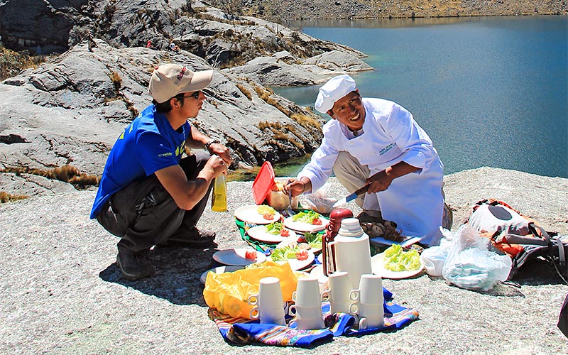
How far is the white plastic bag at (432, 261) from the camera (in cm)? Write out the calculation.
Opposite edges: (434, 246), (434, 277)
Actual size ≈ 21.1 cm
Size in pixels = 277 − 246 = 31 px
Focal length ≈ 590 px
Depth = focal length × actual size ÷ size in pixels = 590 × 21.1 ÷ 31 = 401.6 cm
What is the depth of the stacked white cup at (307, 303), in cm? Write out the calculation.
Opposite edges: (301, 278), (308, 330)
Actual size ≈ 27.6 cm
Size in pixels = √((308 − 301)² + (330 − 278)²) = 52 px
Depth = focal length × actual size ÷ size in pixels = 590 × 27.6 ÷ 52 = 313.2 cm
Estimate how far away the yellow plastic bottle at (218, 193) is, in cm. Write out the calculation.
Opposite edges: (220, 175), (220, 212)
Actual size ≈ 28.3 cm
Size in pixels = 212 − 175 = 37 px
Depth = focal length × actual size ÷ size in pixels = 590 × 28.3 ÷ 37 = 451.3 cm
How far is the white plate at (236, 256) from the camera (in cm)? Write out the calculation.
Opposite edges: (212, 256), (266, 256)
Actual size ≈ 40.1 cm
Size in pixels = 266 − 212 = 54 px
Depth = focal length × actual size ÷ size in pixels = 590 × 40.1 ÷ 54 = 438.1 cm
